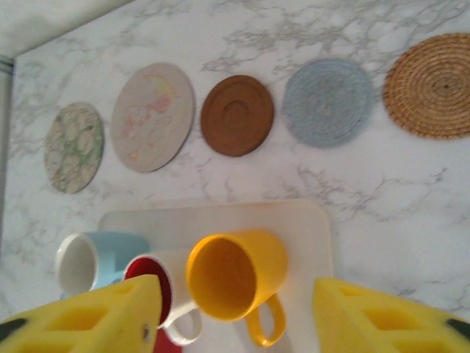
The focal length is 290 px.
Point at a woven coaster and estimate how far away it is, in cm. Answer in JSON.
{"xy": [427, 88], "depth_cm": 29.1}
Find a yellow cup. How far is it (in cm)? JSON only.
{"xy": [236, 268], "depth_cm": 36.2}
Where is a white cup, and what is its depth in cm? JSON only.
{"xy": [167, 264], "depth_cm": 32.7}
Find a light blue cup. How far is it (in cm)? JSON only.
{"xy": [103, 253], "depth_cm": 35.6}
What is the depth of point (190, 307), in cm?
34.9
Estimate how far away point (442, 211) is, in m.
0.279
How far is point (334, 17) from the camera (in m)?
0.346
